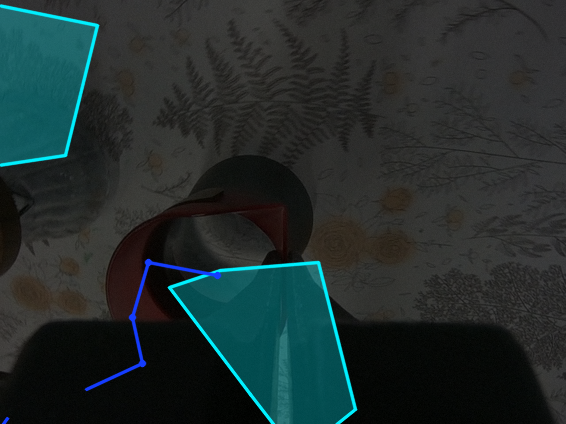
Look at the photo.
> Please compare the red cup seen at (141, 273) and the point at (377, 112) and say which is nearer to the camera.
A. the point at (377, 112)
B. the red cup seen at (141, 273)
B.
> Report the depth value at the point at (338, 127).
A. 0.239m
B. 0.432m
A.
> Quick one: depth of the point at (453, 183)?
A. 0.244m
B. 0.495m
A.
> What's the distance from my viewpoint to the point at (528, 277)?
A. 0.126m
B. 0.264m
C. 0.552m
B.
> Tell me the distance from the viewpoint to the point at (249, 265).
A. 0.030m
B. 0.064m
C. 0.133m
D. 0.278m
D.
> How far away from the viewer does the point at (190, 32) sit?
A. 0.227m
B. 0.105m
A.
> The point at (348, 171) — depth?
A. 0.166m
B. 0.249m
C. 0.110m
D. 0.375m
B.
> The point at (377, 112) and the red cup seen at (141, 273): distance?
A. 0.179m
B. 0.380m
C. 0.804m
A.
